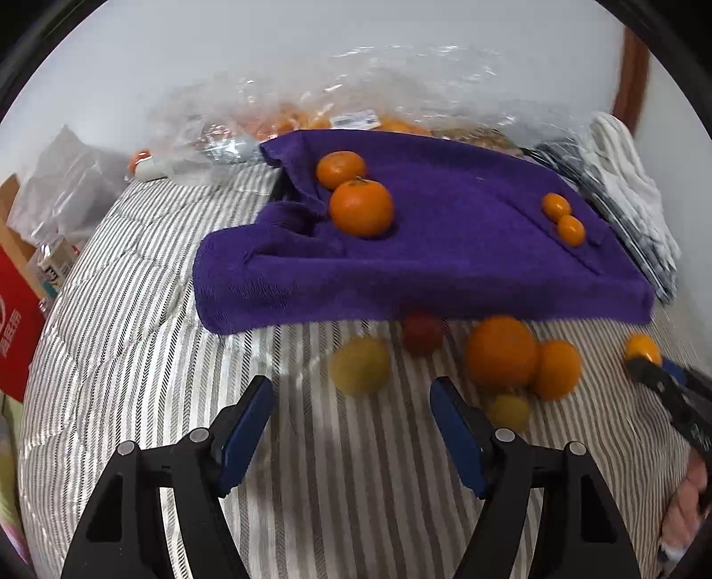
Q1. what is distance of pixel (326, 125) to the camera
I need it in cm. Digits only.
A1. 28.3

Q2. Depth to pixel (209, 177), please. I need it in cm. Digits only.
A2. 24.3

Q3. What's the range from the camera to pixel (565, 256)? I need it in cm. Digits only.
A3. 19.2

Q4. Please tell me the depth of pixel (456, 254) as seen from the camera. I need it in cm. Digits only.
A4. 17.9

